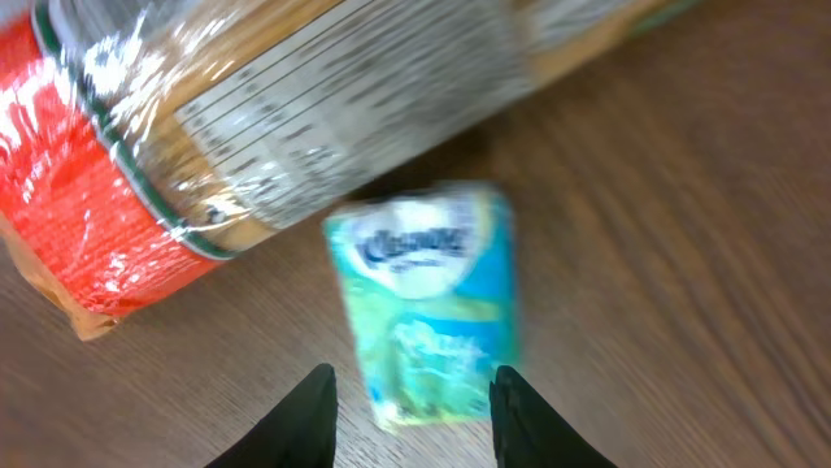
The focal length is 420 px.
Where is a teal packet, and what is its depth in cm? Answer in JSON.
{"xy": [422, 254], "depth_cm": 11.7}
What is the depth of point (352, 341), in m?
0.159
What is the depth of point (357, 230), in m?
0.119
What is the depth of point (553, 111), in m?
0.135
